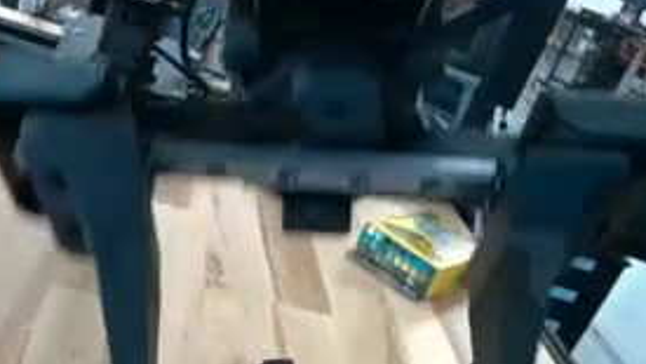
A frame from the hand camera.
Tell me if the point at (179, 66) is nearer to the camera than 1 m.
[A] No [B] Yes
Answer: [B] Yes
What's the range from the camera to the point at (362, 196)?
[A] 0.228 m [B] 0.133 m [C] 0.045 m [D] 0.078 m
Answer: [A] 0.228 m
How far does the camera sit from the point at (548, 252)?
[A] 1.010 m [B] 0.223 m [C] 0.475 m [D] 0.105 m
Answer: [B] 0.223 m
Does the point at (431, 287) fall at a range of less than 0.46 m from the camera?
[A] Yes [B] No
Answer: [B] No
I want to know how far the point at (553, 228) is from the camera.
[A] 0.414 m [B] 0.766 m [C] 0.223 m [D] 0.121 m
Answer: [C] 0.223 m
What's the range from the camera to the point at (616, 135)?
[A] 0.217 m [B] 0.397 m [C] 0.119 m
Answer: [A] 0.217 m
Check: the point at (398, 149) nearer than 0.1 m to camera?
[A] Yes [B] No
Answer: [B] No
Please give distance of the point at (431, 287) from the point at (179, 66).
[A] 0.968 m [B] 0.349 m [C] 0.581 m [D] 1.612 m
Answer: [B] 0.349 m
